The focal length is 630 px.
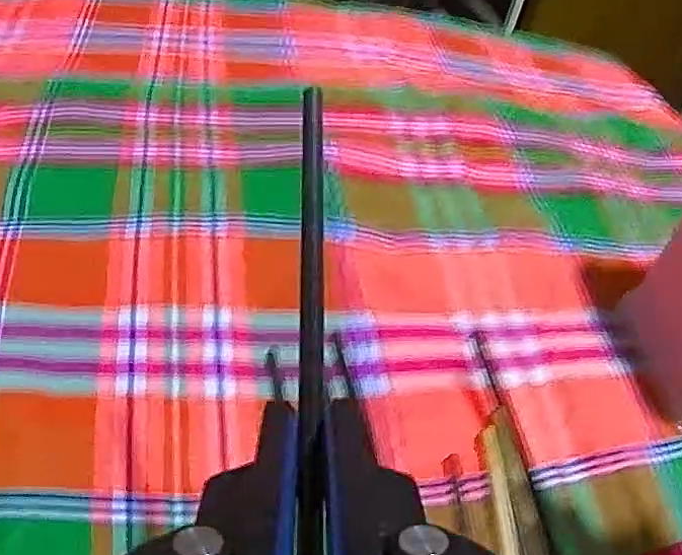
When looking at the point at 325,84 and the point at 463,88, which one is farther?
the point at 463,88

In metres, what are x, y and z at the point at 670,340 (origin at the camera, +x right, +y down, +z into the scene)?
(0.173, 0.034, 0.294)

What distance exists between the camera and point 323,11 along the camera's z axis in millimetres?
524

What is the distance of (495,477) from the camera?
0.24m

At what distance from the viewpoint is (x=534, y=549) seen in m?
0.22

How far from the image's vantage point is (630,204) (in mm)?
401

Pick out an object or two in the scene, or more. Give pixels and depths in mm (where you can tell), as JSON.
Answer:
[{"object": "black chopstick", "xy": [309, 249]}, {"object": "plaid tablecloth", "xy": [11, 270], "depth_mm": 251}]

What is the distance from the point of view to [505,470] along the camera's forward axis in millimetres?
246

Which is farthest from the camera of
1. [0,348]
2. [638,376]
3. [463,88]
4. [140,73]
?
[463,88]

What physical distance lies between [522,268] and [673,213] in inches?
6.63

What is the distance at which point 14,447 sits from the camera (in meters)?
0.20

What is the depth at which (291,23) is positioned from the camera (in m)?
0.49

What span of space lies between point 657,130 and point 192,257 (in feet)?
1.39

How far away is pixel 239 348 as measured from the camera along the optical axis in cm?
25.6

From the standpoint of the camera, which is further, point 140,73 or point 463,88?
point 463,88

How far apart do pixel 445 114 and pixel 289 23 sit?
175 mm

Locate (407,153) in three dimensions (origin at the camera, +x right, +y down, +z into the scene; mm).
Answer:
(41, -74, 371)

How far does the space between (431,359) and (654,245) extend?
20.5 cm
